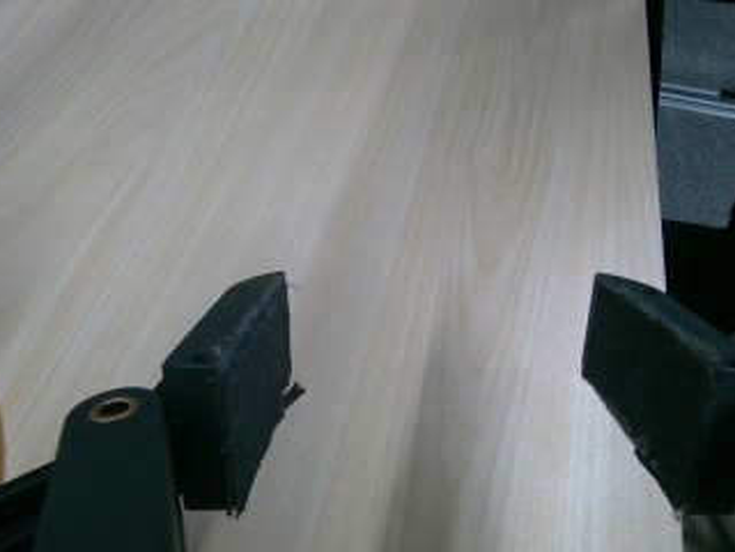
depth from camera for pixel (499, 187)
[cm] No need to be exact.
22 cm or so.
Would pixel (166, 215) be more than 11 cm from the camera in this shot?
Yes
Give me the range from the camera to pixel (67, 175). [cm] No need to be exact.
Maybe 22 cm.
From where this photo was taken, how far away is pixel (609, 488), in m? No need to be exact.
It's 0.15 m away.
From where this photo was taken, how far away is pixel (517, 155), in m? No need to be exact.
Roughly 0.23 m from the viewpoint.
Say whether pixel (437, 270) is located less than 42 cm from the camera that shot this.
Yes
